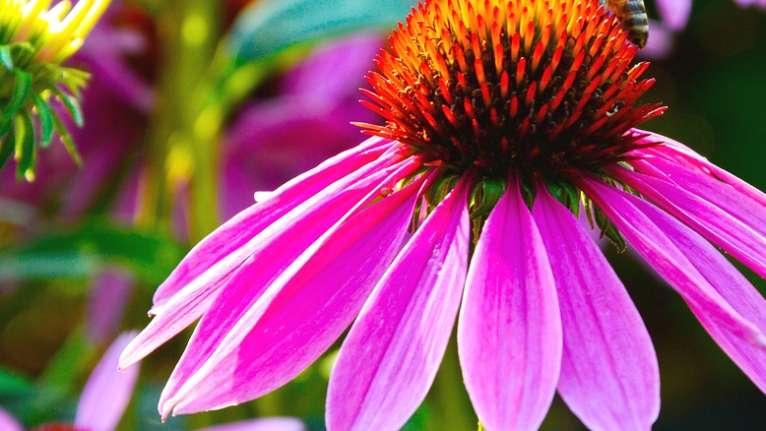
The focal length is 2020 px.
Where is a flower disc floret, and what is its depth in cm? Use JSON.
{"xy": [512, 79], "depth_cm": 27.1}
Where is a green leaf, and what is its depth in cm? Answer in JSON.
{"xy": [81, 256], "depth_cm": 35.5}
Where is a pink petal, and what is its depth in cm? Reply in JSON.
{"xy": [398, 338], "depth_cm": 23.2}
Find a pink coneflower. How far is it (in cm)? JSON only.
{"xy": [501, 243], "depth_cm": 24.1}
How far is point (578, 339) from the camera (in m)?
0.235
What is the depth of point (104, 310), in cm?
42.4
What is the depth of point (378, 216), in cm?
25.0
